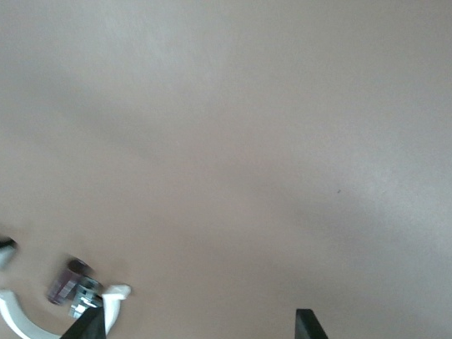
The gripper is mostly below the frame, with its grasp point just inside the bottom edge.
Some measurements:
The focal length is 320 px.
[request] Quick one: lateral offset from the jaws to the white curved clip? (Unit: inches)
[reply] 11.4 inches to the left
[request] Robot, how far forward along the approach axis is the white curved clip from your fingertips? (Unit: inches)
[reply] 10.7 inches
